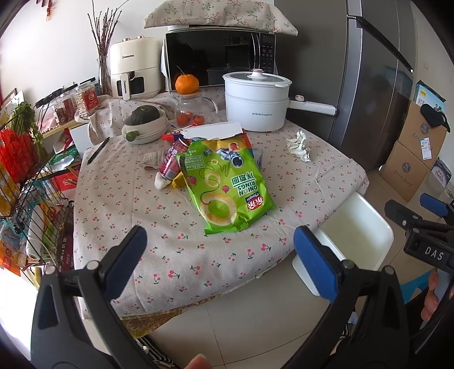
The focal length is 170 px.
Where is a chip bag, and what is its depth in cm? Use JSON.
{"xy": [226, 183], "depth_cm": 32.0}
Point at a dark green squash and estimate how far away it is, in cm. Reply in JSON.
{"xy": [144, 114], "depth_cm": 49.5}
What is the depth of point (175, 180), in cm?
35.1
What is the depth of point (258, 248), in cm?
26.4
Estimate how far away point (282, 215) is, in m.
0.32
